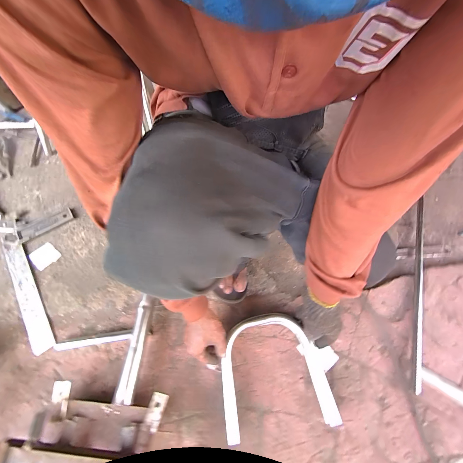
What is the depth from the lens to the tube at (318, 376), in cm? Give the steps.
Opposite edges: (239, 322), (239, 444)
Real span across the view ≈ 25.7 cm
Apparent span = 444 − 322 = 122 px
Focal length ≈ 200 px
Depth = focal length × real span / apparent span = 200 × 25.7 / 122 = 42.1 cm
